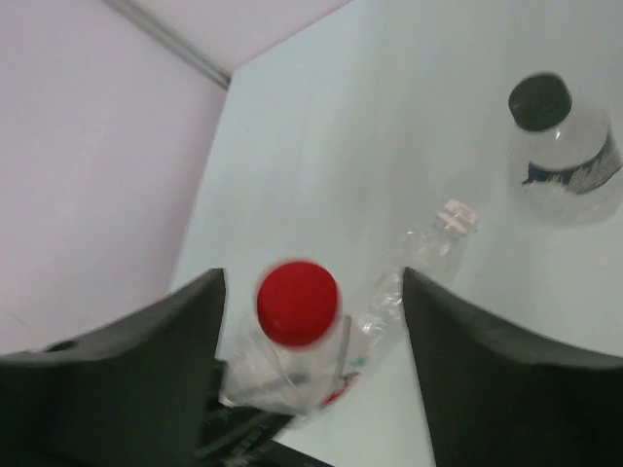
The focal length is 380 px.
Q: how far from the small round red plastic cap seen at (297, 302) are the gripper tips right now
I need it in metres.
A: 0.018
Q: How far away along the pointing direction is the black cap seen at (540, 102) from the gripper fingertips (metres)?
A: 0.114
Q: How far should I advance the hand so its fingertips are level with the white cap seen at (457, 214) (metres)?
A: 0.156
Q: how far is the white cap seen at (457, 214) off the gripper centerline, left or right (metres)? Count right as positive.
A: 0.132
